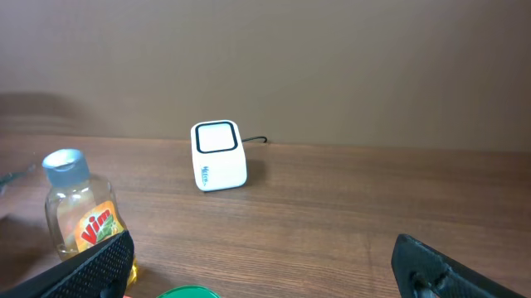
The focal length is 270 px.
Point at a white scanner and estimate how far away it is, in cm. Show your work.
Location: (218, 154)
Opposite edges: (193, 158), (243, 152)
Span in the image = sqrt((243 - 193)^2 + (158 - 152)^2) = 50 px
Real span ≈ 8.7 cm
Distance from the camera = focal length * real span / span in the image = 270 * 8.7 / 50 = 47.0 cm
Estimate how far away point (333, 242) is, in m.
0.36
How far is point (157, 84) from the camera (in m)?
0.64
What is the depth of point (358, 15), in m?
0.51
